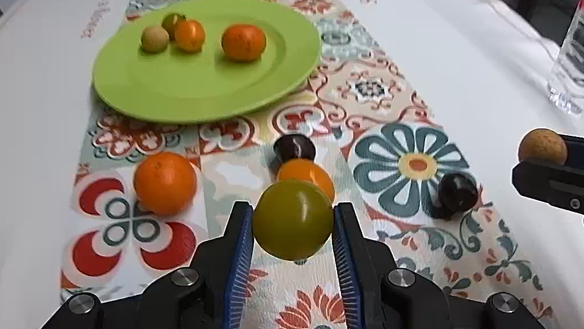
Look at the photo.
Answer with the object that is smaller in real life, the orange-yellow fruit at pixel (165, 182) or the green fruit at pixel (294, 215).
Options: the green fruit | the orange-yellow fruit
the green fruit
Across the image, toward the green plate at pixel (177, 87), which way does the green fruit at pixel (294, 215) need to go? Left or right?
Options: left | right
left
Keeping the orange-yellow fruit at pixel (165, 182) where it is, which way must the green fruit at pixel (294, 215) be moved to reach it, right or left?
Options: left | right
left
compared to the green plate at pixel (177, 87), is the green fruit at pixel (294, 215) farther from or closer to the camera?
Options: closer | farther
closer
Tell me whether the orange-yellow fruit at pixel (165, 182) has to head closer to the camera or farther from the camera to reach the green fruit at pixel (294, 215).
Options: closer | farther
closer
